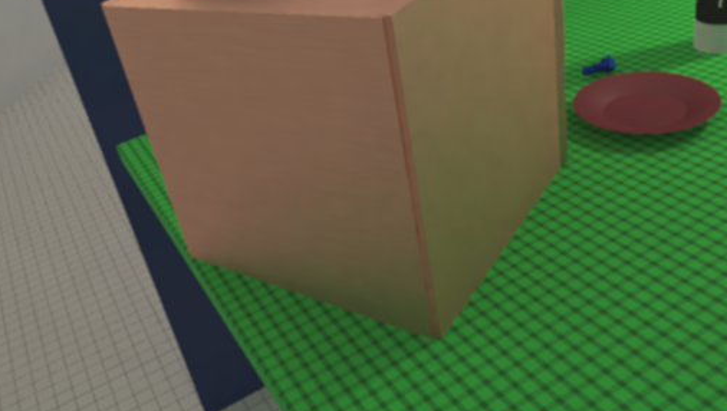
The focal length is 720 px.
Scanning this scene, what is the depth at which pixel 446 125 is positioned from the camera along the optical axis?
553mm

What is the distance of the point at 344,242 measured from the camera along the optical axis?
2.009 feet

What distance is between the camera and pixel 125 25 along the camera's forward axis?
61.2cm

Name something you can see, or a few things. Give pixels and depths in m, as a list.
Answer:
- plate (647,102): 0.879 m

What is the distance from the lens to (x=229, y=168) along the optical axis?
2.118 feet

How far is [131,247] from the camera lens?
223.7 cm

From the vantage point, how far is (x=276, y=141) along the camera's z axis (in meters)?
0.59

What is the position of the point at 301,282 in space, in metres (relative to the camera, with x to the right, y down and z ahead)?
(-0.060, 0.072, 0.683)

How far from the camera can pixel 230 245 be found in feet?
2.35

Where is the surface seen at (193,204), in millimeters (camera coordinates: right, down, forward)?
(-172, -1, 714)

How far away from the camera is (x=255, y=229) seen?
26.63 inches
